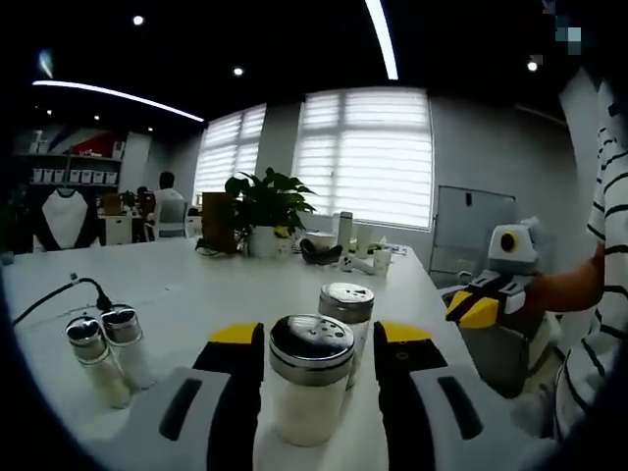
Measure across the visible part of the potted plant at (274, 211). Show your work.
True size ≈ 31.5 cm
Edge pixels: (231, 219), (309, 205)
Size in the image = √((309 - 231)² + (219 - 205)²) = 79 px
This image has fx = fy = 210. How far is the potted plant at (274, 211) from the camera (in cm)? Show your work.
Distance = focal length × true size / size in the image = 210 × 31.5 / 79 = 83.7 cm
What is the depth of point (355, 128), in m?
2.270
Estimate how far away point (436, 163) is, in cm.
188.5
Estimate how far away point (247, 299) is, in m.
0.404
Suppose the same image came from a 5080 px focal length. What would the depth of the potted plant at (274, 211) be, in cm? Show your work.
Distance = focal length × true size / size in the image = 5080 × 31.5 / 79 = 2025.6 cm
